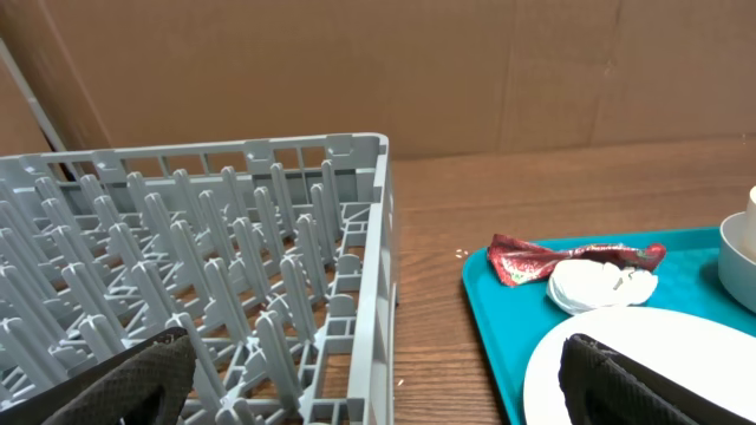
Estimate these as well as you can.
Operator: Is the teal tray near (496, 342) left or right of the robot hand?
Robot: Right
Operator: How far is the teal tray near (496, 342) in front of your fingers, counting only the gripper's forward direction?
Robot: Approximately 148 millimeters
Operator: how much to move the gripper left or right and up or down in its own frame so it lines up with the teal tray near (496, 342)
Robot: Right by 90 millimeters, then down by 145 millimeters
